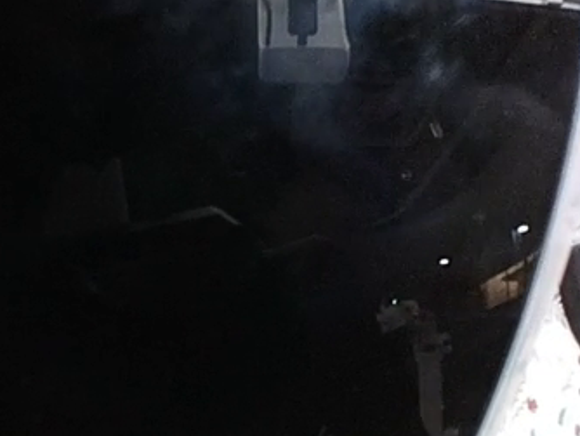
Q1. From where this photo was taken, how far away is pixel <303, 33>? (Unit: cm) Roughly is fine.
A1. 5 centimetres.

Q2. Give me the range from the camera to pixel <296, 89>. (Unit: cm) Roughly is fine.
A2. 5 centimetres.

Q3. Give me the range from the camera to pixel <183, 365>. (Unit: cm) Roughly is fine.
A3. 5 centimetres.

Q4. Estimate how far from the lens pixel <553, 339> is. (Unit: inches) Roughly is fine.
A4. 16 inches.

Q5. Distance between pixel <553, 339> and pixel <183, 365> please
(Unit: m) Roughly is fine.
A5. 0.42 metres.

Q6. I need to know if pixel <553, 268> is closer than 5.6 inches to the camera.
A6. Yes.

